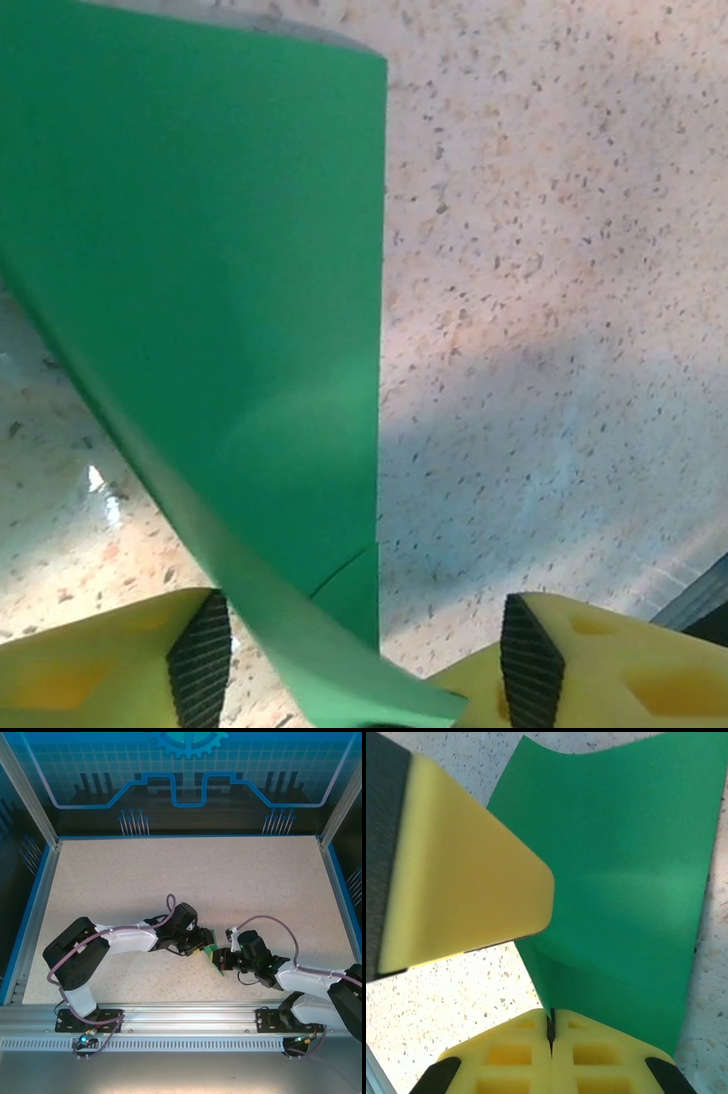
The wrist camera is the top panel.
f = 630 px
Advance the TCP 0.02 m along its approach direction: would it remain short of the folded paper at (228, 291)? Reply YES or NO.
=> YES
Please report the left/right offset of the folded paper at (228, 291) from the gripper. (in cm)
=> left: 2.3 cm
